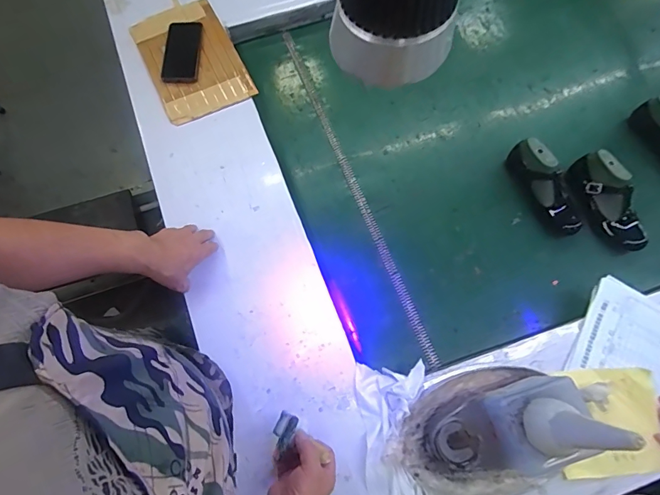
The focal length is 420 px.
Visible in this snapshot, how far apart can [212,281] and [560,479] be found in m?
0.65

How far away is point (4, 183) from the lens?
69.53 inches

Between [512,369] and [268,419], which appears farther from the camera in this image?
[512,369]

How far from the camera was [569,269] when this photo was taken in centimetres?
88.0

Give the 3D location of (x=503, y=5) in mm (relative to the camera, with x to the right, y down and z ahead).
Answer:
(443, -634, 1147)

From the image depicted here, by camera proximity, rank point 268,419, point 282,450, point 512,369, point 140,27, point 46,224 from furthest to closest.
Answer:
point 140,27, point 512,369, point 268,419, point 282,450, point 46,224

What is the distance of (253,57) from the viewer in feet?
3.37

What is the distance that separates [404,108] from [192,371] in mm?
802

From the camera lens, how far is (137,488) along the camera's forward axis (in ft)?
0.83

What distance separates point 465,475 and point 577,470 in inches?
6.90

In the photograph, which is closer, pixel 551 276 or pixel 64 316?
pixel 64 316

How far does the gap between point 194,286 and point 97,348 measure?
43.8cm

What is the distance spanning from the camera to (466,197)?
36.43 inches

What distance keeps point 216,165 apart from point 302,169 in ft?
0.65

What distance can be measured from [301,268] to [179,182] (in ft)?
1.05

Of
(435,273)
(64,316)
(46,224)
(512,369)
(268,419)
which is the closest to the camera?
(64,316)

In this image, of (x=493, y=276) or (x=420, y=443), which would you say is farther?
(x=493, y=276)

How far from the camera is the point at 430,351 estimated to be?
0.79 metres

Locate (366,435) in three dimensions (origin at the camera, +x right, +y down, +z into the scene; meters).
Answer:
(0.053, 0.300, 0.682)

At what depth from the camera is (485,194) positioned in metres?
0.93

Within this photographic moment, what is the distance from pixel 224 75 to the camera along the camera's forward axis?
2.975 ft

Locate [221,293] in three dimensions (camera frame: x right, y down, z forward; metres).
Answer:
(-0.200, 0.084, 0.735)

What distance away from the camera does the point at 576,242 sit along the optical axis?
90.6cm
